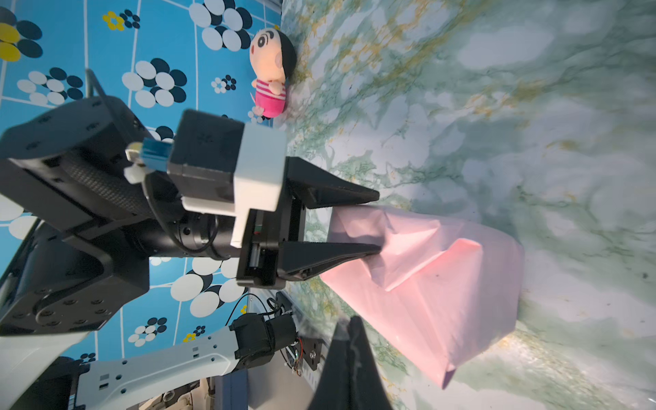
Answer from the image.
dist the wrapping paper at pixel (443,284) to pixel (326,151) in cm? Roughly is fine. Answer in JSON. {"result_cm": 35}
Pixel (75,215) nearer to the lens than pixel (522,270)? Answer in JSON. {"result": true}
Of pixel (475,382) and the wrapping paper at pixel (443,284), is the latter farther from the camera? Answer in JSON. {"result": false}
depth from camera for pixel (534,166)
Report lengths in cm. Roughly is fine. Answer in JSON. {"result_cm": 22}
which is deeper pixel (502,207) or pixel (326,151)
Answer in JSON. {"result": "pixel (326,151)"}
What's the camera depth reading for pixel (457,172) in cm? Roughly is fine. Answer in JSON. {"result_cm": 27}
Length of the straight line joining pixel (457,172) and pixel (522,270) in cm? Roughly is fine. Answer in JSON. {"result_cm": 11}
